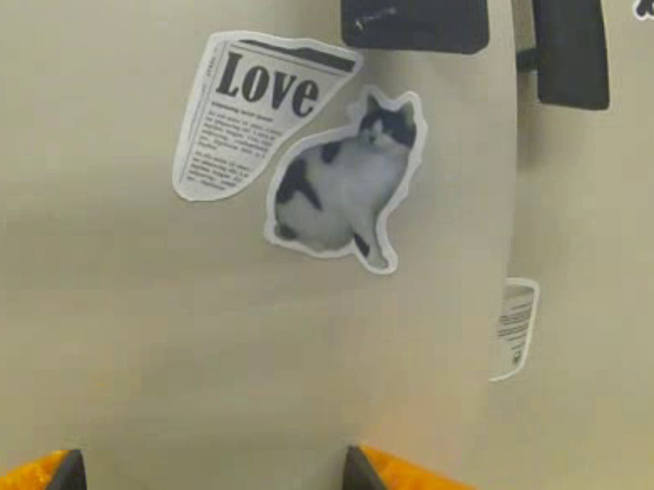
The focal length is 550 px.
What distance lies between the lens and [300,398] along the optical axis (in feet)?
0.51

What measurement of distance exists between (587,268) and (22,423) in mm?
217

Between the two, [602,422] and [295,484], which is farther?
[602,422]

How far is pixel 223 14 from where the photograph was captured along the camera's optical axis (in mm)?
131

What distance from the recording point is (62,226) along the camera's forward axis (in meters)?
0.13

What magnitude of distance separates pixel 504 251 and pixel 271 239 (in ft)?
0.24

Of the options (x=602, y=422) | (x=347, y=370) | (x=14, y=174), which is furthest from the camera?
(x=602, y=422)

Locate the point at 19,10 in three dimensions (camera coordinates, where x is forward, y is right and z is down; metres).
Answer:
(0.118, -0.084, -0.075)

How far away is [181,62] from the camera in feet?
0.43

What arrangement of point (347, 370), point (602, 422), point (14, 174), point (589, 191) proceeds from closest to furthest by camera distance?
point (14, 174) < point (347, 370) < point (589, 191) < point (602, 422)

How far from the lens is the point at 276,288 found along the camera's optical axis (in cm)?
14.7

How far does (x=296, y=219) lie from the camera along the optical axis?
14.5cm

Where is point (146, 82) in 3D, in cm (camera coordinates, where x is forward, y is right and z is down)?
(13.0, -4.7, -4.9)

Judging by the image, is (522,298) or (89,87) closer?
(89,87)

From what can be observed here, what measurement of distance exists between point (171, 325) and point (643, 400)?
0.24 meters

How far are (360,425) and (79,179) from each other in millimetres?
119

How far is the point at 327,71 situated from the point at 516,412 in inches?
6.81

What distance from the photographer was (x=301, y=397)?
15.5 centimetres

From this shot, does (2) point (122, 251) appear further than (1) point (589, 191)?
No

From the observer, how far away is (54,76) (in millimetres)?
124

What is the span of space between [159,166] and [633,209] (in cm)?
19.2

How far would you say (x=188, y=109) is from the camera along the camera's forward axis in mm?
134

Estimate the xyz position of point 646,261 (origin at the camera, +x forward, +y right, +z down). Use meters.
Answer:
(0.213, 0.147, 0.012)
